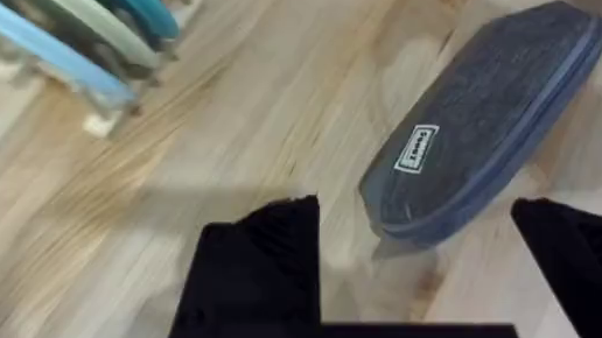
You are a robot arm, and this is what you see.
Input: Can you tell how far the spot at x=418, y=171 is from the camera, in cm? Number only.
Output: 28.2
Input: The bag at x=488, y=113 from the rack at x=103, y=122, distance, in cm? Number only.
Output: 24.9
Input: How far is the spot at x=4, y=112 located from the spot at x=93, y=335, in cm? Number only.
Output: 15.7
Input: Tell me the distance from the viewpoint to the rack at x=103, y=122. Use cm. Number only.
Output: 28.3
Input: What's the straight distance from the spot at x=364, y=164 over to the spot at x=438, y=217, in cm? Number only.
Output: 8.2
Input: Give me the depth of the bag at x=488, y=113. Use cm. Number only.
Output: 27.0
